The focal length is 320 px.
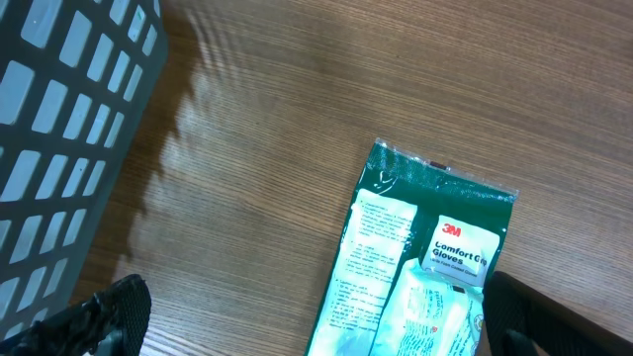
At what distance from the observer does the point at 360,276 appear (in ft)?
0.873

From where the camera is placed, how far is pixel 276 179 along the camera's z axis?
28.2 centimetres

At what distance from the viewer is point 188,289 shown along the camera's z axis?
27.4cm

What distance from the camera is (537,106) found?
0.295 meters

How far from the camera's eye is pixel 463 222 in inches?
10.80

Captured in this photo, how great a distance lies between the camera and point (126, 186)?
27.7 cm

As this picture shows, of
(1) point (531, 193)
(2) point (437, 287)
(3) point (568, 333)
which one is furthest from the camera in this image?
(1) point (531, 193)

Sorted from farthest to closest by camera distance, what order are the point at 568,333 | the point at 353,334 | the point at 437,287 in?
the point at 353,334 > the point at 437,287 > the point at 568,333

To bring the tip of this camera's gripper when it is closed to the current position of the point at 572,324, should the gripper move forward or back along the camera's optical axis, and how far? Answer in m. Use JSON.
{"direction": "back", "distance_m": 0.028}

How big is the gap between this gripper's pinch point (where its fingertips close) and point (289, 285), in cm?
19.3

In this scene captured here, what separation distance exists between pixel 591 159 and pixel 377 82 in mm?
212

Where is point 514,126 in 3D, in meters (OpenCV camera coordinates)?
(0.181, -0.049, 0.293)

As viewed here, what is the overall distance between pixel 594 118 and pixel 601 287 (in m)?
0.155

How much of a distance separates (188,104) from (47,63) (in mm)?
138

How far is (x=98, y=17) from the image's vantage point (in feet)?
0.557

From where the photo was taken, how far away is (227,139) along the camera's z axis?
28.2 cm

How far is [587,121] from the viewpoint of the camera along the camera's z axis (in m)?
0.296

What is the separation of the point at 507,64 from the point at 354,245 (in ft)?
0.723

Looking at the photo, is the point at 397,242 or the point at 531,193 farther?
the point at 531,193

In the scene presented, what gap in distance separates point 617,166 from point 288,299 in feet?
1.068

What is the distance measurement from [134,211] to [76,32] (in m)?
0.160

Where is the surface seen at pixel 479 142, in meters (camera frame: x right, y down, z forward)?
(0.147, -0.033, 0.291)

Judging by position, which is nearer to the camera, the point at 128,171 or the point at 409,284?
the point at 409,284

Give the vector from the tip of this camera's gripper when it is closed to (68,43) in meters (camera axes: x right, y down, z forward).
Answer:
(-0.121, -0.100, 0.060)

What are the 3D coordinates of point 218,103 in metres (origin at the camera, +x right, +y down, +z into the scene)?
(-0.088, -0.067, 0.284)

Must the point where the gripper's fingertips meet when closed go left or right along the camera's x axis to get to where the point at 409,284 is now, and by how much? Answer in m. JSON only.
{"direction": "right", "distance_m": 0.072}
